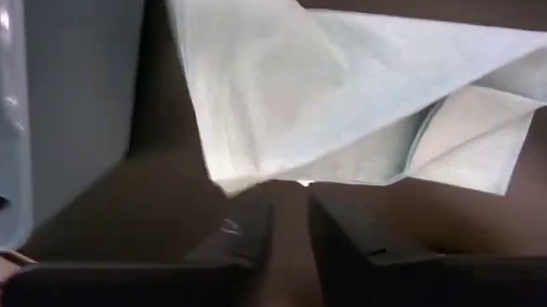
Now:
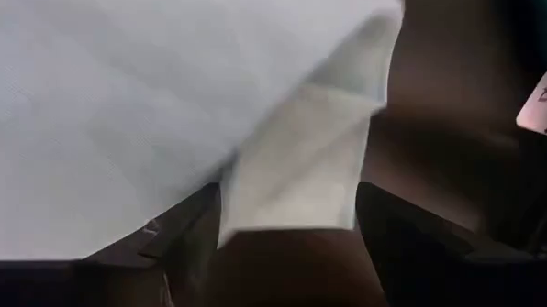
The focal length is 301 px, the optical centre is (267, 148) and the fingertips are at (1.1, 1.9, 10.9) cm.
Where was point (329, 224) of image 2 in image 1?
[484, 189]
